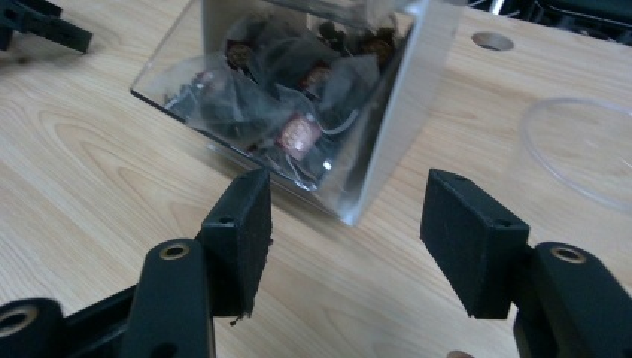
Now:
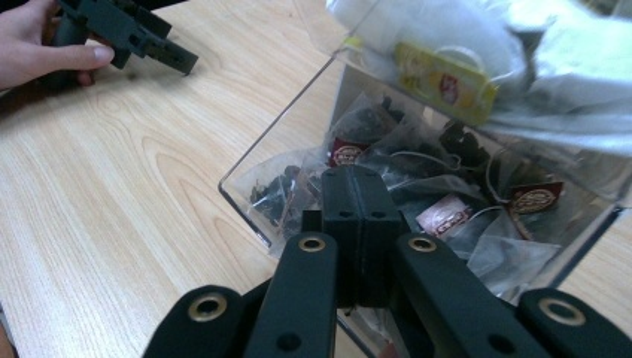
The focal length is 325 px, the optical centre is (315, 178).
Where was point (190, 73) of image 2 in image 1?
[87, 52]
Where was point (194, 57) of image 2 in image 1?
[87, 33]
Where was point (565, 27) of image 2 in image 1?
out of view
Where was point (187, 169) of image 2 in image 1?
[88, 133]
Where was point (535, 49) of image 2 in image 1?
out of view
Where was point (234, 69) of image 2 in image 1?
[134, 44]
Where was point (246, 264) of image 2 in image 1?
[152, 199]
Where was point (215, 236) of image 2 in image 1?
[120, 182]
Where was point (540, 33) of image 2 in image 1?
out of view
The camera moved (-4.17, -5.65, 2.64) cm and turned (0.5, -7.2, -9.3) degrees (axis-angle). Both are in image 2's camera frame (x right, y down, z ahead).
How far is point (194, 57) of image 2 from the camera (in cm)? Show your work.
Match in image 1: (87, 33)
Lens distortion: small
Corrected for the turn = (87, 33) rotated by (-0.5, 7.2, 9.3) degrees = (167, 17)
Shift in y = 17 - 57 = -40 px
Pixels from centre = 17 - 178 = -161 px
Depth = (focal length * move down - pixels from centre * move ahead) / shift = (325 * (-5.65) - (-161) * 2.64) / (-40) = (-1836.25 - (-425.04)) / (-40) = -1411.21 / (-40) = 35.3 cm
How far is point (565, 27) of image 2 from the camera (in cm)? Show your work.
Match in image 1: out of view, so can't triangulate
Depth ≈ 7.3 cm
